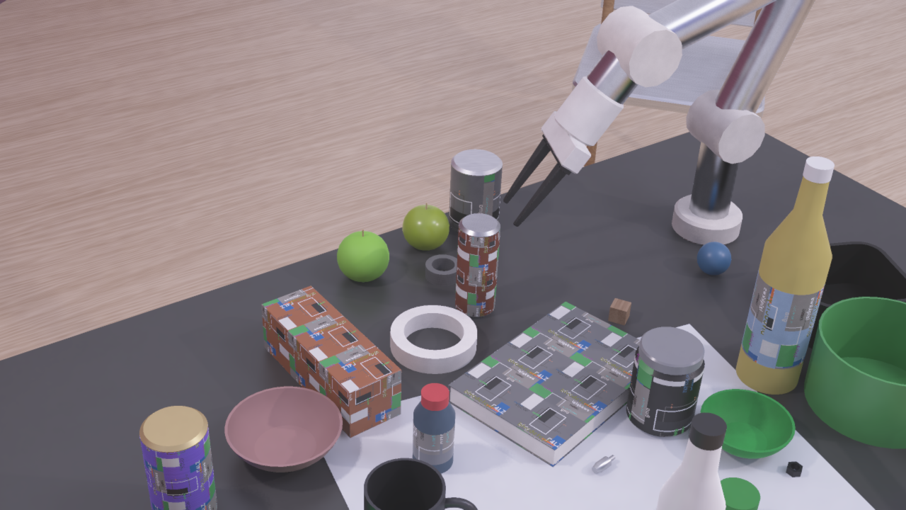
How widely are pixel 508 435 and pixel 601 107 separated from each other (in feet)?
1.43

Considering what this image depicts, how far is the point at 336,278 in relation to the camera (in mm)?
1518

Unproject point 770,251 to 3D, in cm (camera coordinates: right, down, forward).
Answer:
(36.3, -0.4, 126.4)

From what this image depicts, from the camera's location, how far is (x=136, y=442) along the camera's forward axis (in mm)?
1240

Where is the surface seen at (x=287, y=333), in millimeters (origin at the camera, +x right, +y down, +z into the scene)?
(-197, 93, 1310)

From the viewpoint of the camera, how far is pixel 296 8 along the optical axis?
4100 mm

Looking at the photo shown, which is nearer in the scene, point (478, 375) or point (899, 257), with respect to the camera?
point (478, 375)

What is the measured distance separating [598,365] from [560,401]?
0.09 m

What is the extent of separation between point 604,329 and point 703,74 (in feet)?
4.59

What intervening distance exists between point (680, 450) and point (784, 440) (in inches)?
4.60

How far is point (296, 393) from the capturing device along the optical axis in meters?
1.27

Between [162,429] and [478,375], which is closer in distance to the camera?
[162,429]

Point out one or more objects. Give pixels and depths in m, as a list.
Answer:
- nut (796,469): 1.228 m

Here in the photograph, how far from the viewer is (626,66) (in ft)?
4.49

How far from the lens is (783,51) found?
1489 mm

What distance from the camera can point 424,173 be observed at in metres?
3.11

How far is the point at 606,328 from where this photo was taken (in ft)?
4.60

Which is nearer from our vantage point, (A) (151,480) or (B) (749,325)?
(A) (151,480)
